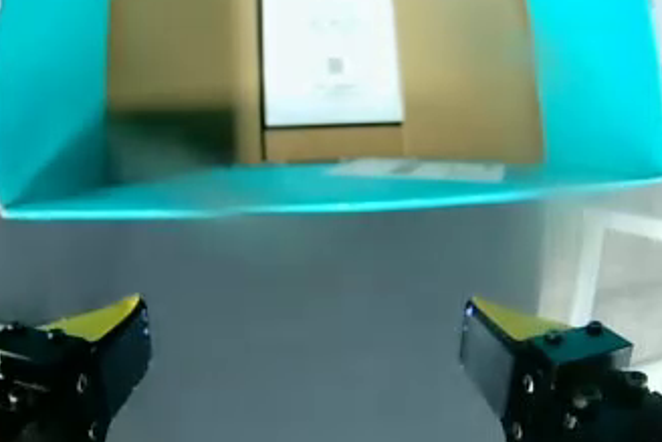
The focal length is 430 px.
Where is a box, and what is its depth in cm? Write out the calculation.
Pixel: (329, 23)
Endpoints: (263, 35), (394, 31)
Size in pixels = sqrt((394 - 263)^2 + (35 - 31)^2) = 131 px
Physical size ≈ 10.9 cm
Distance from the camera = focal length * physical size / size in pixels = 430 * 10.9 / 131 = 35.8 cm
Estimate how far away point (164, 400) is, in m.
0.348
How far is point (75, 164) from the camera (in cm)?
28.5
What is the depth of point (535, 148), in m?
0.340
